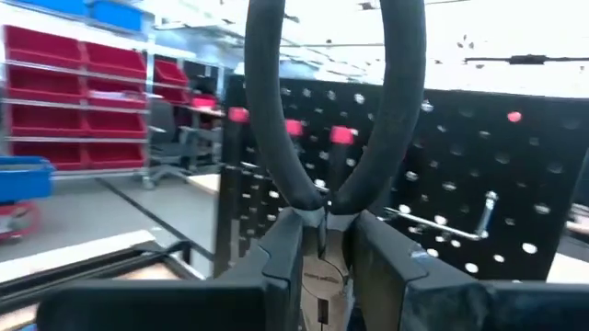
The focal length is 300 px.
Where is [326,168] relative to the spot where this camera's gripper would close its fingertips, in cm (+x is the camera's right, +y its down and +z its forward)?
(1.5, -1.7, 14.3)

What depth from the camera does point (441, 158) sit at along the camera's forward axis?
0.671 feet

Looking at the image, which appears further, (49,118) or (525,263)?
(49,118)

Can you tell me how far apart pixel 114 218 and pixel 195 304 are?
116.80 inches

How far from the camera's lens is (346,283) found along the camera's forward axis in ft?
0.332

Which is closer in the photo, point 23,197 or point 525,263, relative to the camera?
point 525,263

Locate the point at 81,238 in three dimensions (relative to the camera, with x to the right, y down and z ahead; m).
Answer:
(-1.554, 0.521, 2.136)

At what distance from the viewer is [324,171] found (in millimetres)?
254

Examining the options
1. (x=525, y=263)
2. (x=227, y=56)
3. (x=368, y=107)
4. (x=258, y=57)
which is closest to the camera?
(x=258, y=57)

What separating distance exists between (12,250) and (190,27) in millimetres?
2891

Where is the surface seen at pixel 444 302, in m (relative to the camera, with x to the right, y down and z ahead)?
(0.024, 0.022, 0.047)

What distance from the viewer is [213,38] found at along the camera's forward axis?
12.772 feet

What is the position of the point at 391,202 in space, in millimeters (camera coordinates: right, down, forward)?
(73, 27, 227)

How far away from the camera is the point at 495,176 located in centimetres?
18.6

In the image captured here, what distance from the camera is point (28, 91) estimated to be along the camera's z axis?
2504mm

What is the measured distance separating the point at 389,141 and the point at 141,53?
3.676 metres

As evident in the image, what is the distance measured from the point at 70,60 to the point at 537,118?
3.422m

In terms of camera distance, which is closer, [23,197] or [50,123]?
[23,197]

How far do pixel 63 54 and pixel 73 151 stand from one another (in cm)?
88.6

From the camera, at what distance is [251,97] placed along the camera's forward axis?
91 millimetres

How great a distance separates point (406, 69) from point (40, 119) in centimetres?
342.9

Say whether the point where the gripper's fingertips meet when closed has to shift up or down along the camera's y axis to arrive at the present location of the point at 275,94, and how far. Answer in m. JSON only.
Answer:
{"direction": "up", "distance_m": 0.041}

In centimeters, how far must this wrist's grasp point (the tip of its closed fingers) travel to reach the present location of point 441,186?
13.2

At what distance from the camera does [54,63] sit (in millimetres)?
2595

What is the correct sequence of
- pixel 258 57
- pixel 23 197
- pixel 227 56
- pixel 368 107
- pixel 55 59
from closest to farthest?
pixel 258 57 < pixel 368 107 < pixel 23 197 < pixel 55 59 < pixel 227 56

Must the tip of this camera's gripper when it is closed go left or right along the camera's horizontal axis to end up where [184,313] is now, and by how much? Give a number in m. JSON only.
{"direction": "left", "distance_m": 0.024}

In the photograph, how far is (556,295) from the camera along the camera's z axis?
3.5 centimetres
